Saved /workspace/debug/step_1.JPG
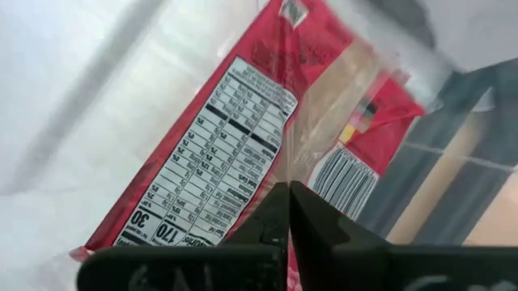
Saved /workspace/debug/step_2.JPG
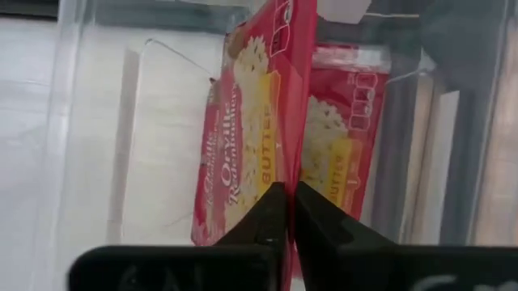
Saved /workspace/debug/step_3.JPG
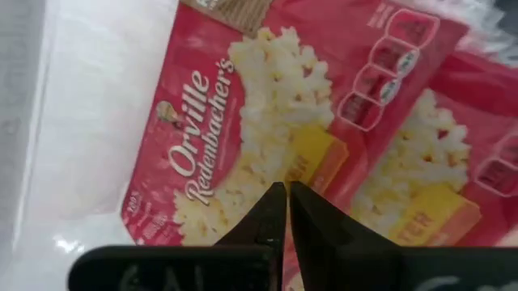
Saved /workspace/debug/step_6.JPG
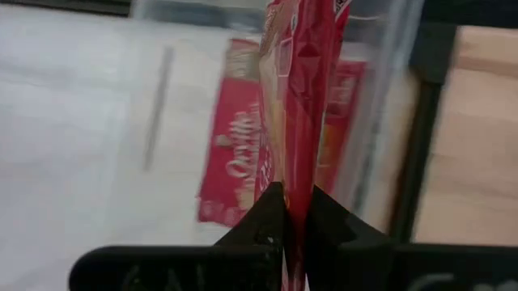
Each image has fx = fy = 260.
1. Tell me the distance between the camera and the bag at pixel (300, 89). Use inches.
2.9
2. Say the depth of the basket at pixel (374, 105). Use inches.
11.6
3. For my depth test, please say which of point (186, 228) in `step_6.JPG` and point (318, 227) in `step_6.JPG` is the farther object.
point (186, 228) in `step_6.JPG`
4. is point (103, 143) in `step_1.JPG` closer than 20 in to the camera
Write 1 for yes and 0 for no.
1
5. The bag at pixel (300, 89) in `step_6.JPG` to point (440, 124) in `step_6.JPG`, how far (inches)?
10.9
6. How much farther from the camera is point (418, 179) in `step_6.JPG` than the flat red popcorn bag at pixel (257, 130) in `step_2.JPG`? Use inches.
6.0
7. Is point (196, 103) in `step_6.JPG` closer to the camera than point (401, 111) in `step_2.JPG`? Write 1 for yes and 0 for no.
0
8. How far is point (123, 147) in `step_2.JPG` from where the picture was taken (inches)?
10.2
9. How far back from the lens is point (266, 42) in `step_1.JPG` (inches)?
6.8
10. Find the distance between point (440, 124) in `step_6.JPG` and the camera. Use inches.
11.1
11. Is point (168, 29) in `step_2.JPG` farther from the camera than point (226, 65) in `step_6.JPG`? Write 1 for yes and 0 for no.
1
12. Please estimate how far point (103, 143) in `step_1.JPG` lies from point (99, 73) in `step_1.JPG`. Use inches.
2.0
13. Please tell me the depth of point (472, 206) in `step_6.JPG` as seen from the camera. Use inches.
10.8
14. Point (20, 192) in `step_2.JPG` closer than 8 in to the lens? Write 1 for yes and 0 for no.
0
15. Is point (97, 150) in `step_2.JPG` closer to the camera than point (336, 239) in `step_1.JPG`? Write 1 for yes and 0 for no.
0
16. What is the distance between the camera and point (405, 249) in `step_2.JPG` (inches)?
1.4
